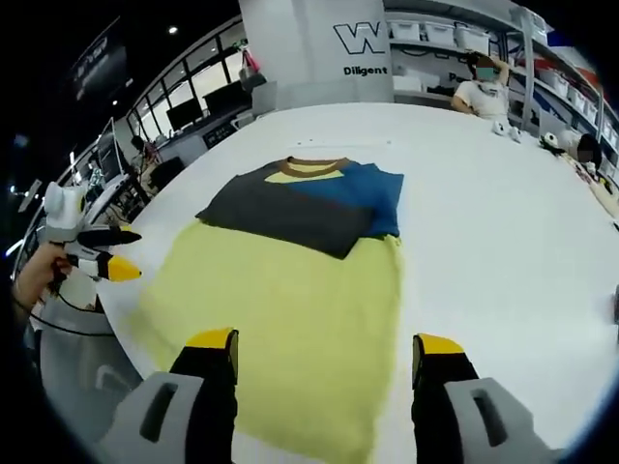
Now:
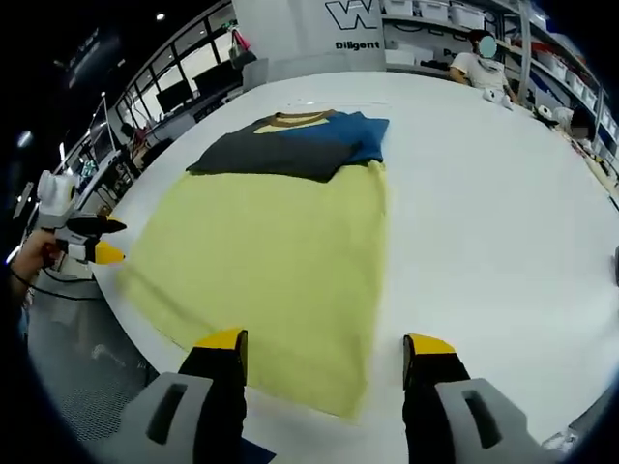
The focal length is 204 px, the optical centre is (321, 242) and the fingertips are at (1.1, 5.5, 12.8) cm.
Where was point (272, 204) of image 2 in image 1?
[288, 281]
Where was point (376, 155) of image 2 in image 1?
[393, 229]
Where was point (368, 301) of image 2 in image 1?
[380, 380]
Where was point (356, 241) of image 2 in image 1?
[371, 331]
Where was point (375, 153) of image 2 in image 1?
[392, 226]
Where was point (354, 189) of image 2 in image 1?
[370, 270]
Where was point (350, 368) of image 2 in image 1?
[357, 434]
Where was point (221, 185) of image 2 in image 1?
[232, 243]
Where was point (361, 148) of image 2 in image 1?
[377, 217]
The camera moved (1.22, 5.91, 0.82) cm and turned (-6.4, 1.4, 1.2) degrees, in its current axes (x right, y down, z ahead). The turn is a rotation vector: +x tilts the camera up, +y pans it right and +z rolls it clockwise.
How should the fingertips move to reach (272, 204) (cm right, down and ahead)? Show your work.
Match in image 1: (288, 281)
Lens distortion: small
Without the rotation = (288, 281) rotated by (6.4, -1.4, -1.2) degrees = (284, 259)
Shift in y = 259 - 204 = 55 px
Pixels from centre = 259 - 242 = 17 px
Depth = (focal length × move down - pixels from centre × move ahead) / shift = (204 × 5.91 - 17 × 0.82) / 55 = (1205.64 - 13.94) / 55 = 1191.7 / 55 = 21.7 cm
Right of the camera ≈ -5.5 cm
Down from the camera ≈ -4.2 cm
From the fingertips = (right, down, depth) - fingertips = (-5.5, -4.2, 21.7) - (1.1, 5.5, 12.8) = (-6.6, -9.7, 8.9) cm
Would the fingertips close on that exact spot? no
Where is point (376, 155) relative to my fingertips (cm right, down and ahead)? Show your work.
Match in image 1: (393, 229)
Lens distortion: too large to triangulate
Depth by eye ≈ 22.2 cm
Right of the camera ≈ 6.6 cm
Down from the camera ≈ -10.4 cm
From the fingertips = (right, down, depth) - fingertips = (6.6, -10.4, 22.2) - (1.1, 5.5, 12.8) = (5.5, -15.9, 9.4) cm
Would the fingertips close on that exact spot? no
